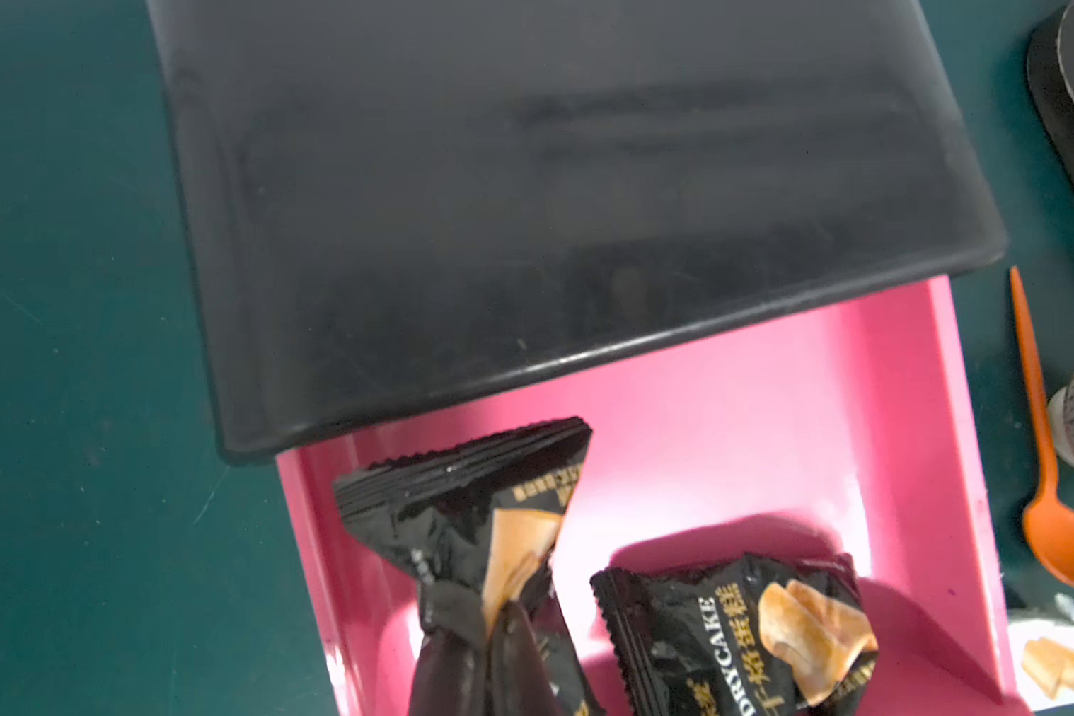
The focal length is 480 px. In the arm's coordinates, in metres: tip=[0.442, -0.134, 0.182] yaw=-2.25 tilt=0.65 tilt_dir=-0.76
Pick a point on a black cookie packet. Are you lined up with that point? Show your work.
Black cookie packet: at (465, 516)
Spot straight below the gripper: (476, 519)
Error right in the picture ≈ -0.005 m
Error up in the picture ≈ 0.023 m
Picture right, in the arm's axes = (cos(yaw), sin(yaw)) = (cos(-2.25), sin(-2.25)) = (-0.628, -0.778)
Picture up, in the arm's axes = (-sin(yaw), cos(yaw)) = (0.778, -0.628)
Move = error right × picture right + error up × picture up = -0.005 × (-0.628, -0.778) + 0.023 × (0.778, -0.628) = (0.021, -0.011) m
Goal = tip + move = (0.442, -0.134) + (0.021, -0.011) = (0.463, -0.145) m
Length of the move = √(0.021² + (-0.011)²) = 0.024 m
Lined up (within 0.02 m)? 0.024 ≥ 0.02, so no
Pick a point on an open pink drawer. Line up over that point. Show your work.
Open pink drawer: at (777, 421)
Spot straight below the gripper: (476, 519)
Error right in the picture ≈ 0.107 m
Error up in the picture ≈ 0.044 m
Picture right, in the arm's axes = (cos(yaw), sin(yaw)) = (cos(-2.25), sin(-2.25)) = (-0.628, -0.778)
Picture up, in the arm's axes = (-sin(yaw), cos(yaw)) = (0.778, -0.628)
Move = error right × picture right + error up × picture up = 0.107 × (-0.628, -0.778) + 0.044 × (0.778, -0.628) = (-0.033, -0.111) m
Goal = tip + move = (0.442, -0.134) + (-0.033, -0.111) = (0.409, -0.245) m
Length of the move = √((-0.033)² + (-0.111)²) = 0.116 m
Lined up to begin with (within 0.02 m)? 0.116 ≥ 0.02, so no
